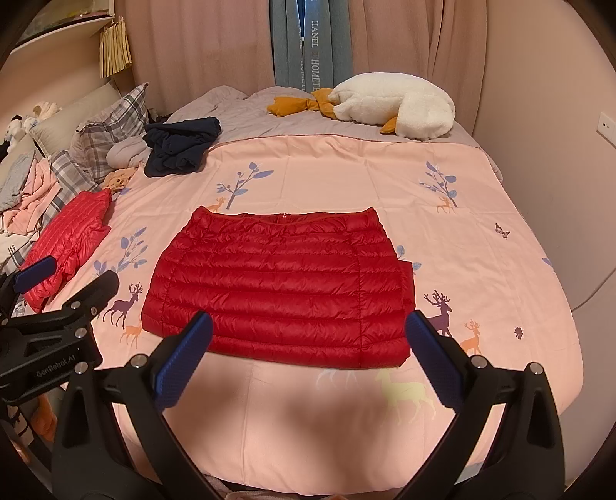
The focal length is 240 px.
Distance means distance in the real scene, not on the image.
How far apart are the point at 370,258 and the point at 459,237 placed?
0.274m

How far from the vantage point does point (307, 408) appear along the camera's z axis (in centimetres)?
27.1

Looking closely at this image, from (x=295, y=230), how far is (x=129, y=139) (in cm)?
101.2

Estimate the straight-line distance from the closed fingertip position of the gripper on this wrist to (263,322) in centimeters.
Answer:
19.1

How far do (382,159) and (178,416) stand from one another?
828 mm

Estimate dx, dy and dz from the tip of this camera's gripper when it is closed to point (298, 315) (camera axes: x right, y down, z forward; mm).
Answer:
(-15, 57, 175)

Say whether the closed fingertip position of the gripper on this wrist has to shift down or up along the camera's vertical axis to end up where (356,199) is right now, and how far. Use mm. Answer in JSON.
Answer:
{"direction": "up", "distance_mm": 152}

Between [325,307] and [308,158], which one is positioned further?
[308,158]

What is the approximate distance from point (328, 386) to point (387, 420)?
10.3 centimetres

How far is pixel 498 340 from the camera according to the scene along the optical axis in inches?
11.78

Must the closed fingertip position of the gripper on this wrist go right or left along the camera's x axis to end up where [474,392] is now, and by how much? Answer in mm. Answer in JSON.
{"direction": "right", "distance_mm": 51}

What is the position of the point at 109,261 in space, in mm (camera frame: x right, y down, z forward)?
(-540, 45, 472)

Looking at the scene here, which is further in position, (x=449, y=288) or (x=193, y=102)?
(x=193, y=102)

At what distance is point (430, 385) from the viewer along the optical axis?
273 mm

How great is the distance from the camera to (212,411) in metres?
0.262

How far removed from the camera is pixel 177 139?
2.269 feet

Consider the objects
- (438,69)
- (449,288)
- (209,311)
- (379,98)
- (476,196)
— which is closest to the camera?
(209,311)

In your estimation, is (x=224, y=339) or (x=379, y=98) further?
(x=379, y=98)

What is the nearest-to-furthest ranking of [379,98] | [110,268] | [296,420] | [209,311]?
[296,420], [209,311], [110,268], [379,98]

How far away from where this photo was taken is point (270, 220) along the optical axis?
45.8 centimetres

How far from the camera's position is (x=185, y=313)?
314 mm

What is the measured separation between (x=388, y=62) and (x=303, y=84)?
1.736ft

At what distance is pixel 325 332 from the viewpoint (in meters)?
0.293

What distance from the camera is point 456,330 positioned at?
329mm

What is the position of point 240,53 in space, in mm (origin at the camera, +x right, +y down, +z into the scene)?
(-407, -1144, 1028)

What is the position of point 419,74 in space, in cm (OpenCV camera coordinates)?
(65.6, -101.3, 102.6)

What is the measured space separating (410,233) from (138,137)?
1.183m
